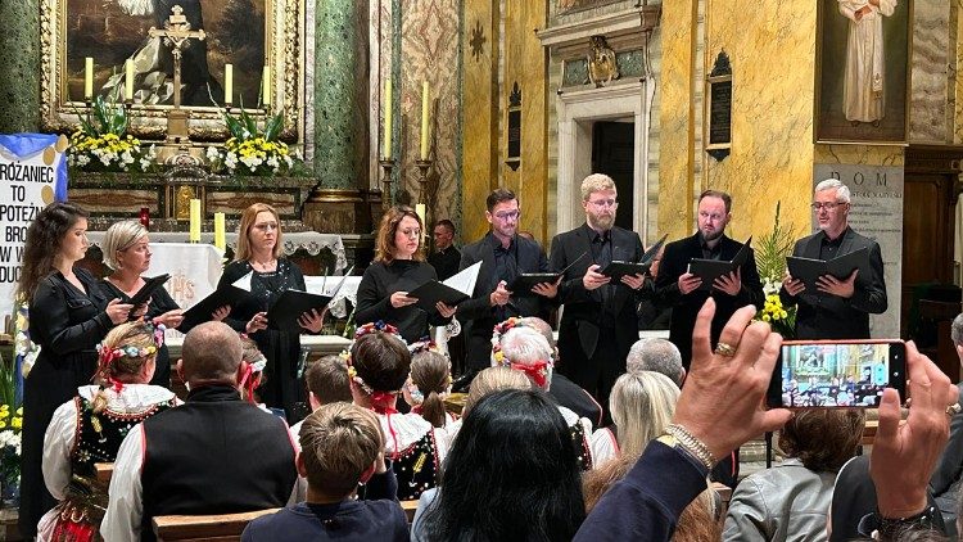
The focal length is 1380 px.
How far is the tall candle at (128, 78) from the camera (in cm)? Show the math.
Opposite edges: (130, 58), (128, 103)
Actual span ≈ 40.5 cm
Apparent span = √((130 - 128)² + (103 - 58)²) = 45 px
Distance = focal length · actual span / apparent span = 1380 · 40.5 / 45 = 1242.0 cm
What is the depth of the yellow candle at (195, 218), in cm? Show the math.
Opposite edges: (195, 198), (195, 243)
Actual span ≈ 28.1 cm
Apparent span = 243 - 198 = 45 px
Distance = focal length · actual span / apparent span = 1380 · 28.1 / 45 = 861.7 cm
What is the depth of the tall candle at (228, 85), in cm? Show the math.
Opposite edges: (228, 63), (228, 106)
Actual span ≈ 39.7 cm
Apparent span = 106 - 63 = 43 px
Distance = focal length · actual span / apparent span = 1380 · 39.7 / 43 = 1274.1 cm
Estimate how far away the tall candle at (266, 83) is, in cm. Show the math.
Opposite edges: (266, 65), (266, 107)
Actual span ≈ 39.6 cm
Apparent span = 107 - 65 = 42 px
Distance = focal length · actual span / apparent span = 1380 · 39.6 / 42 = 1301.1 cm
